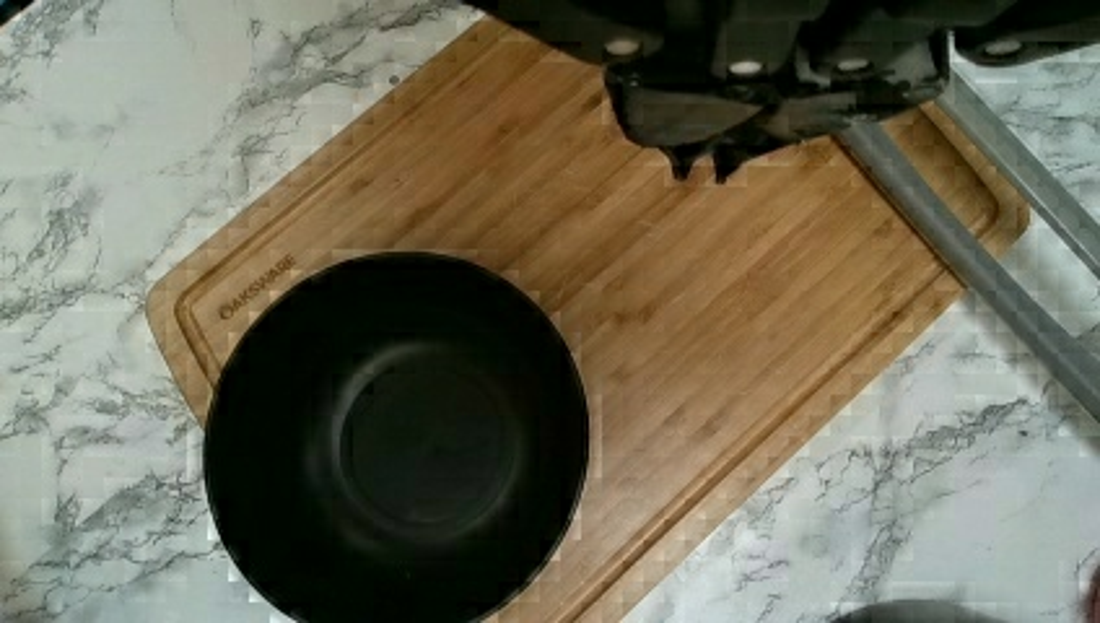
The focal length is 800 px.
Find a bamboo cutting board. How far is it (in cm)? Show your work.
Location: (725, 299)
Opposite edges: (363, 118), (732, 508)
Size in the image = sqrt((732 - 363)**2 + (508 - 118)**2) = 537 px
True size ~ 29.4 cm
Distance from the camera = focal length * true size / size in the image = 800 * 29.4 / 537 = 43.8 cm
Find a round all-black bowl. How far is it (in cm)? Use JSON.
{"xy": [395, 439], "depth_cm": 41.3}
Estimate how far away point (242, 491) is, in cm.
36.1
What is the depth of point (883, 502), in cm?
41.4
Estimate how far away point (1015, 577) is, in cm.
40.5
